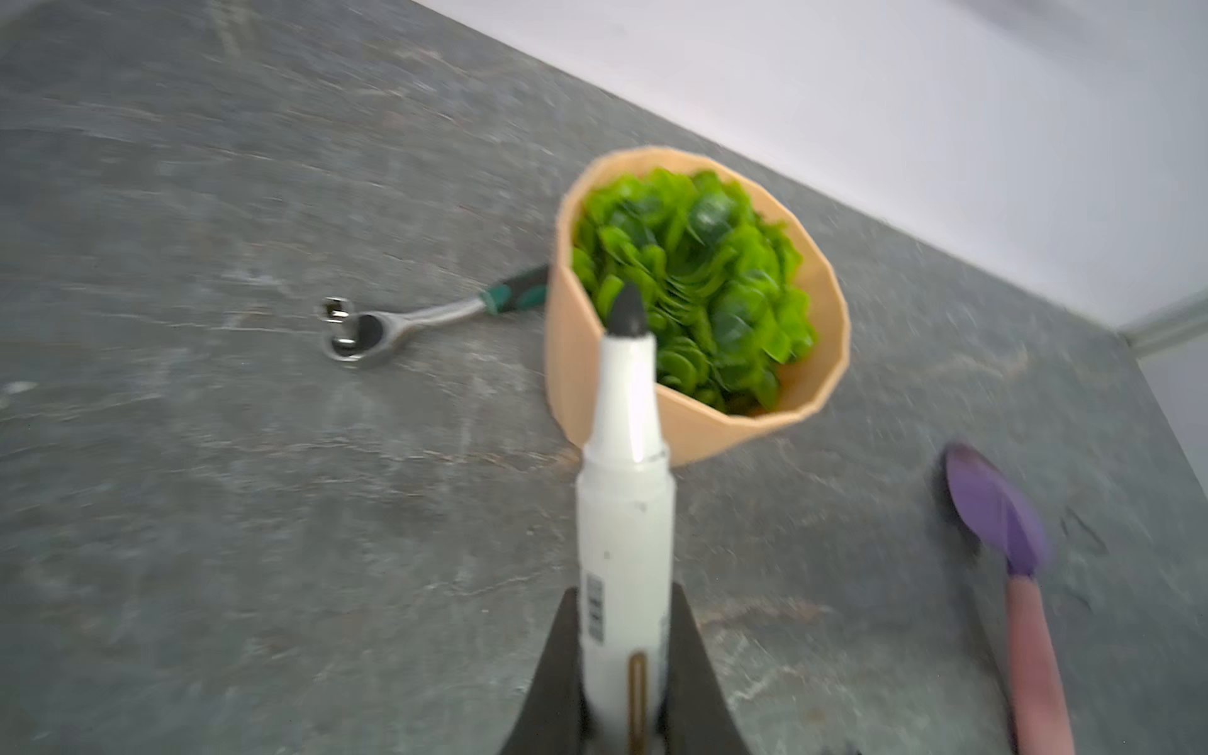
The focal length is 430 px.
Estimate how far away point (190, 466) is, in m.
0.20
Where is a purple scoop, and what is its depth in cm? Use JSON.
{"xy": [996, 512], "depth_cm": 31.2}
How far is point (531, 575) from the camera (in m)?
0.22
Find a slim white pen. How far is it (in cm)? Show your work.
Pixel: (618, 567)
Edges: (577, 519), (674, 519)
Size in the image = 674 - 577 = 97 px
True size ≈ 1.3 cm
Depth = focal length × true size / size in the image = 430 × 1.3 / 97 = 5.8 cm
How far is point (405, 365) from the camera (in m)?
0.25
